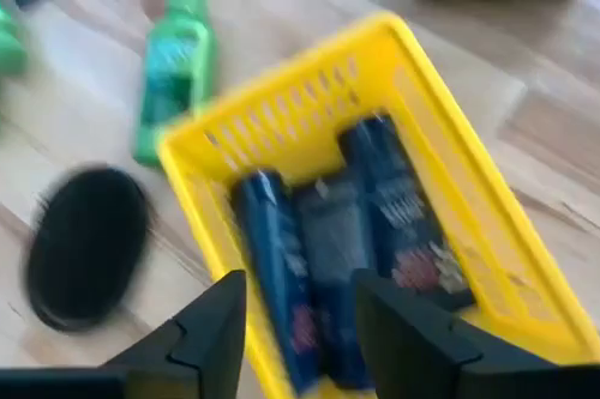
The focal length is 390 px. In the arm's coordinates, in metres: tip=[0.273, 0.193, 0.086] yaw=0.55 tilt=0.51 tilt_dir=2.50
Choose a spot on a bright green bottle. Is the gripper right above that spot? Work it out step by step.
Bright green bottle: pixel (181, 36)
Spot straight below the gripper: (322, 273)
Gap right in the image ~ -0.073 m
Gap up in the image ~ 0.124 m
Image right, in the arm's axes = (cos(yaw), sin(yaw)) = (cos(0.55), sin(0.55)) = (0.853, 0.523)
Image up, in the arm's axes = (-sin(yaw), cos(yaw)) = (-0.523, 0.853)
Move = gap right * image right + gap up * image up = -0.073 * (0.853, 0.523) + 0.124 * (-0.523, 0.853) = (-0.127, 0.068) m
Target = tip + move = (0.273, 0.193) + (-0.127, 0.068) = (0.146, 0.261) m
Distance to move = sqrt((-0.127)**2 + 0.068**2) = 0.144 m
Lined up (within 0.02 m)? 0.144 >= 0.02, so no
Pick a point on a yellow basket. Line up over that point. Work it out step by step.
Yellow basket: pixel (273, 126)
Spot straight below the gripper: (322, 273)
Gap right in the image ~ -0.022 m
Gap up in the image ~ 0.067 m
Image right, in the arm's axes = (cos(yaw), sin(yaw)) = (cos(0.55), sin(0.55)) = (0.853, 0.523)
Image up, in the arm's axes = (-sin(yaw), cos(yaw)) = (-0.523, 0.853)
Move = gap right * image right + gap up * image up = -0.022 * (0.853, 0.523) + 0.067 * (-0.523, 0.853) = (-0.054, 0.046) m
Target = tip + move = (0.273, 0.193) + (-0.054, 0.046) = (0.219, 0.239) m
Distance to move = sqrt((-0.054)**2 + 0.046**2) = 0.071 m
Lined up already (within 0.02 m)? 0.071 >= 0.02, so no
